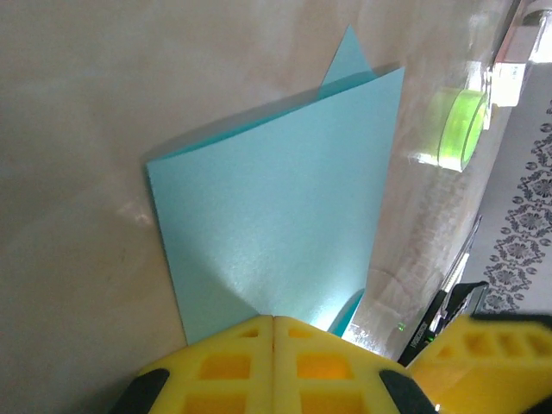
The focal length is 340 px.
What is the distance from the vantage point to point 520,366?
123mm

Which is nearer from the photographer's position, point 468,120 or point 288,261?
point 288,261

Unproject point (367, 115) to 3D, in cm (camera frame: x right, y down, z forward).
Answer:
(3.0, -2.9, 10.5)

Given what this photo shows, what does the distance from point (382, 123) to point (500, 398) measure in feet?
0.387

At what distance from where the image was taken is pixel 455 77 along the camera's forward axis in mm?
174

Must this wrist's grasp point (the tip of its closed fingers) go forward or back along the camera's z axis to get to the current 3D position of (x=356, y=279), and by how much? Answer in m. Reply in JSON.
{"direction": "forward", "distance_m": 0.054}

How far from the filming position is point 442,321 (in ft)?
1.566

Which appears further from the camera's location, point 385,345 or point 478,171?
point 478,171

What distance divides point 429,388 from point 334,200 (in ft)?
0.290

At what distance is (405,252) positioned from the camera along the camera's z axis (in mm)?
212

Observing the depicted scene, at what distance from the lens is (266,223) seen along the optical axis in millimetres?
81

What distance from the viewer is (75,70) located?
40mm

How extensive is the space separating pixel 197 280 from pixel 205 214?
0.047 feet

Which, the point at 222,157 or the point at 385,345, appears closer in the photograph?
the point at 222,157

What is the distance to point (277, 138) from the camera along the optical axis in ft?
0.242

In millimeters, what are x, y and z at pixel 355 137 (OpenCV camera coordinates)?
(26, -22, 103)

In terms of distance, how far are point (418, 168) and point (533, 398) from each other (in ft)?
0.351

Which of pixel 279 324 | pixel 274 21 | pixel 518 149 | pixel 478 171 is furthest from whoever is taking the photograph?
pixel 518 149

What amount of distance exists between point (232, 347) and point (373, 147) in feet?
0.262

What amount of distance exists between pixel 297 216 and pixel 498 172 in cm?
57.6

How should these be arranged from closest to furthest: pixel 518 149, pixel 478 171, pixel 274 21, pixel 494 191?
1. pixel 274 21
2. pixel 478 171
3. pixel 518 149
4. pixel 494 191

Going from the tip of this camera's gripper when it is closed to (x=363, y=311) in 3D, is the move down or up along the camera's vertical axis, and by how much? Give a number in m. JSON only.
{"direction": "down", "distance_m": 0.019}

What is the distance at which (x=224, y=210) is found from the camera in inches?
2.69

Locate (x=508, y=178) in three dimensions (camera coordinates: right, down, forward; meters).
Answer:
(0.379, -0.049, 0.534)

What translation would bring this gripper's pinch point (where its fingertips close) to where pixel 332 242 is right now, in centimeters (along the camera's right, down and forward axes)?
(2.0, -2.3, 2.1)

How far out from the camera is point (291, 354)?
0.071 meters

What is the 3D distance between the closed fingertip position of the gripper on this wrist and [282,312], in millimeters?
10
